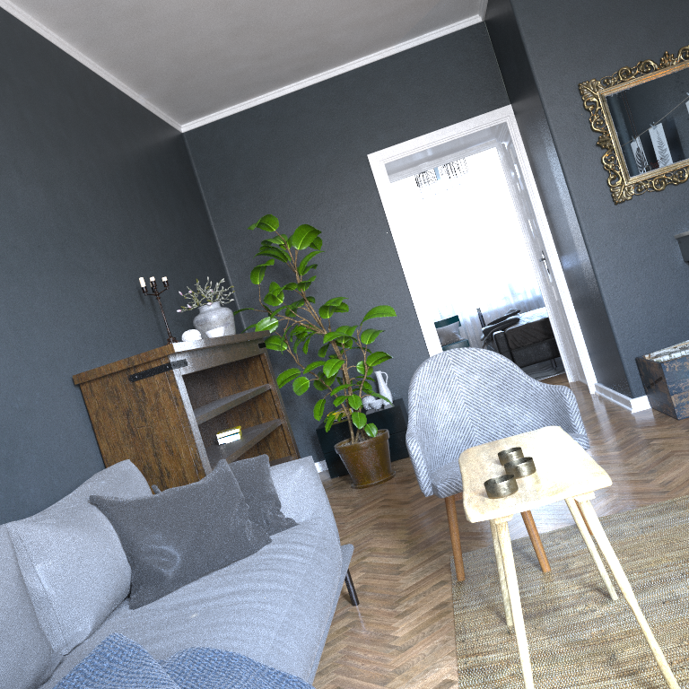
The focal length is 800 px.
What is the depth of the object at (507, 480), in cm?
193.1
